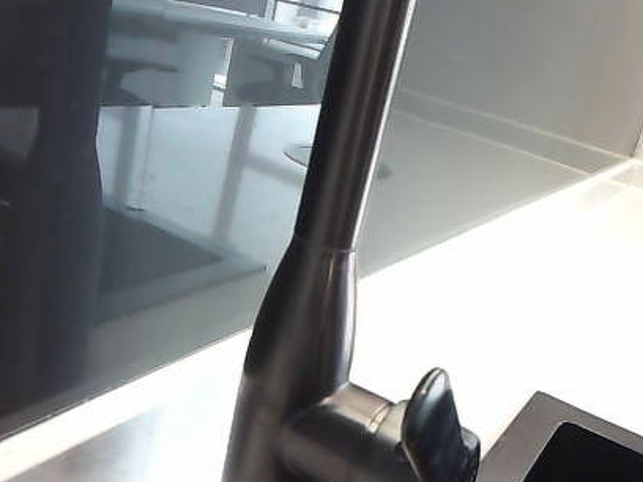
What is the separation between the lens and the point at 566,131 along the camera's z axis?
2.811ft

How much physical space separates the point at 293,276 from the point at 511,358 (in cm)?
33.5

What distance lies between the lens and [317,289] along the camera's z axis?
25.4cm

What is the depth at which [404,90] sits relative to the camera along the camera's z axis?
0.46 meters

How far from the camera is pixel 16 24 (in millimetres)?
211

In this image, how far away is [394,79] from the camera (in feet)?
0.79

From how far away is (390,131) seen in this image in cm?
46.7

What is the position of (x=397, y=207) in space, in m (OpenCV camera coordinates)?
(0.056, -0.025, 0.517)

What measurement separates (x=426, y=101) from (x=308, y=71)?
173 mm

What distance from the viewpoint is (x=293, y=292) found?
0.26m

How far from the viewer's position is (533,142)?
75.9 cm

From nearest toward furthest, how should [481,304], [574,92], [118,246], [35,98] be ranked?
[35,98]
[118,246]
[481,304]
[574,92]

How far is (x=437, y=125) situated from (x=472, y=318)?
17.3cm

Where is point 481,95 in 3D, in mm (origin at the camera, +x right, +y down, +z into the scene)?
(132, -120, 582)

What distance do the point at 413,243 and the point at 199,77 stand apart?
0.32 metres

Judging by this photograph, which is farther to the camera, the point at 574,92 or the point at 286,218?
the point at 574,92

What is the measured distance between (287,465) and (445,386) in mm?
104

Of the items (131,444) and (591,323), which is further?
(591,323)

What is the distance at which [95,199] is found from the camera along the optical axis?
26.0cm

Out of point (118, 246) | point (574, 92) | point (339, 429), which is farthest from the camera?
point (574, 92)

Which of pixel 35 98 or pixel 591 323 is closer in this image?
pixel 35 98

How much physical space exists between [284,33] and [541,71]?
1.478 feet

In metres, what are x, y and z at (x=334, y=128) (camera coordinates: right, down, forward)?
(0.005, -0.038, 0.239)
